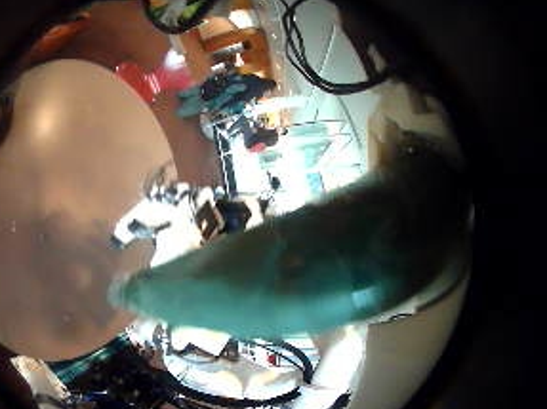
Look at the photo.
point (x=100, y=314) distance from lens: 0.09 metres
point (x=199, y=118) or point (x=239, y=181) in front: Point (x=199, y=118)
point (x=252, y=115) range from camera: 2.65 metres
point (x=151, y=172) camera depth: 0.38 metres
